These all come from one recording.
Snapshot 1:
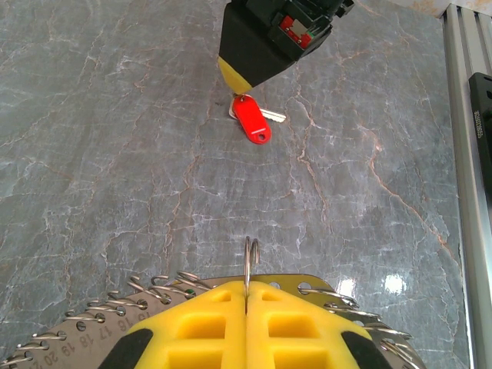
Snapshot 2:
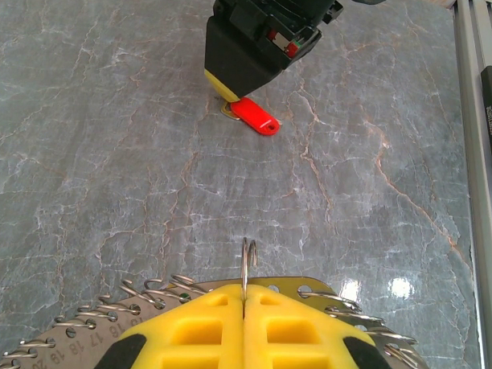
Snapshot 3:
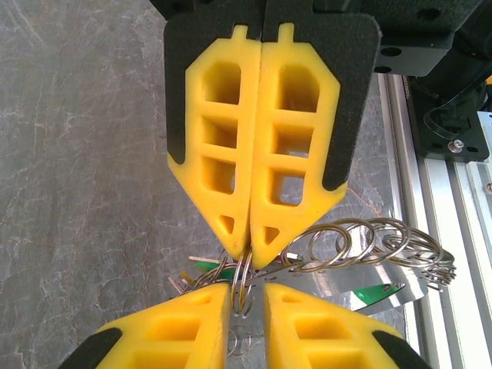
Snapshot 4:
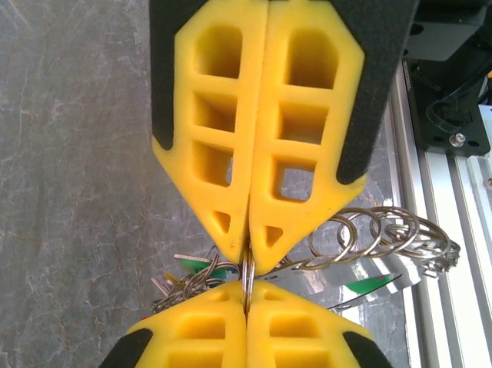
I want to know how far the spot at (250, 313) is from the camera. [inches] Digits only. 2.8
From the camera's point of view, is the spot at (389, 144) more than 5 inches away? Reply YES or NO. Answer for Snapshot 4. YES
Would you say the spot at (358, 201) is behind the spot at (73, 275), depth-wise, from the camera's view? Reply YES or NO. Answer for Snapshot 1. YES
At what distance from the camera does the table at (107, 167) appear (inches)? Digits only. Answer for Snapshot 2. 8.7
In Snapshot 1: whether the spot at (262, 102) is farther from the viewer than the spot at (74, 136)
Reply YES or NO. YES
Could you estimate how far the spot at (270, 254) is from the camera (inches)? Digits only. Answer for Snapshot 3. 3.4
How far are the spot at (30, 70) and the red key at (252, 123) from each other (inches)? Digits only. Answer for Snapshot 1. 7.9
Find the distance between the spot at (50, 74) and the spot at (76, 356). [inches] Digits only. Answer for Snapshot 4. 10.9
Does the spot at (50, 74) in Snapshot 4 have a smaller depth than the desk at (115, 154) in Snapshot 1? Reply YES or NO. NO
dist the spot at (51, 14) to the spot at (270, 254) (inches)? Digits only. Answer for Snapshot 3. 18.6
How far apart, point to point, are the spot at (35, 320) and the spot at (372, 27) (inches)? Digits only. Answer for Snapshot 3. 11.1
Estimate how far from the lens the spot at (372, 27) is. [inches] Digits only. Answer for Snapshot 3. 2.5
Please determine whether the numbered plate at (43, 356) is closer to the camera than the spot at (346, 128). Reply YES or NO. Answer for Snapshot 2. YES
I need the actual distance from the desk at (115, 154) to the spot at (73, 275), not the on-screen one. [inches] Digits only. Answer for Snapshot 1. 3.7
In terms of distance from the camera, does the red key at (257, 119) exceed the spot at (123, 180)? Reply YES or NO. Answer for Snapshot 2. YES
